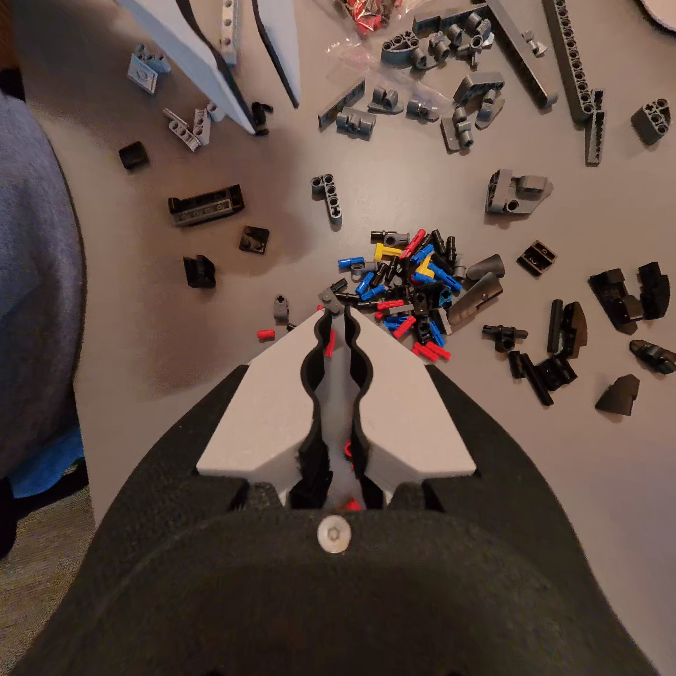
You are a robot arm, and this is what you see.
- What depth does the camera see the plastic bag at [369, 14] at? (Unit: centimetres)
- 19.7 centimetres.
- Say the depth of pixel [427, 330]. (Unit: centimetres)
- 16.6 centimetres.
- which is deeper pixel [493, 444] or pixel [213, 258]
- Pixel [213, 258].
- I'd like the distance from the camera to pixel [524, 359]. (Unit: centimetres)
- 16.2 centimetres.
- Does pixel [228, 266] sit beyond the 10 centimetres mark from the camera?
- Yes.
